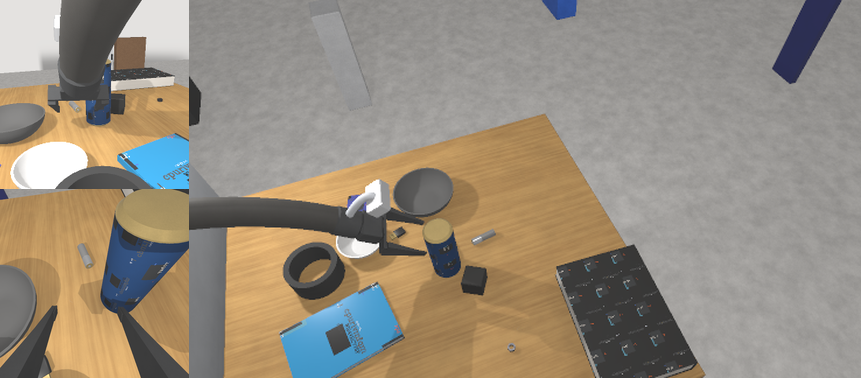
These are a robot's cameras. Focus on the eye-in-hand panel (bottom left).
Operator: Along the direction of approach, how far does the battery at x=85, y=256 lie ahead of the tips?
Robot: 10.3 centimeters forward.
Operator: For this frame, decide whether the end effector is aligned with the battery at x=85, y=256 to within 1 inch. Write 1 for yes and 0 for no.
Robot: 0
